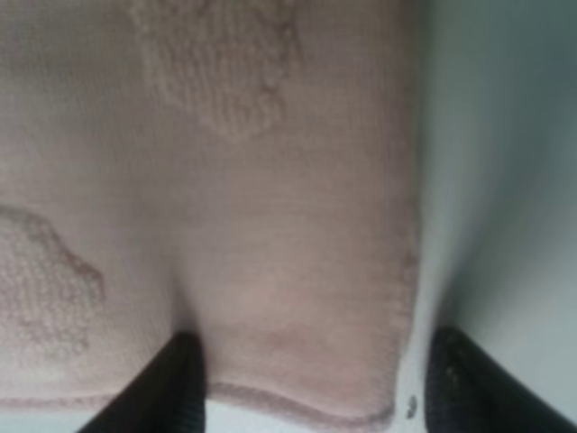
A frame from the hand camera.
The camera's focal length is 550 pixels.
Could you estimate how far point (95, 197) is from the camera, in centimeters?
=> 10.6 cm
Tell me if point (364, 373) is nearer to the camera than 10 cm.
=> no
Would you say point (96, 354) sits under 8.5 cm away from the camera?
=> no
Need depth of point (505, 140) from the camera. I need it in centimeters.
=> 10.0 cm
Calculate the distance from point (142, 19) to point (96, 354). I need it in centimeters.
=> 7.0 cm
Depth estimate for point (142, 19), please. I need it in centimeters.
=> 9.4 cm
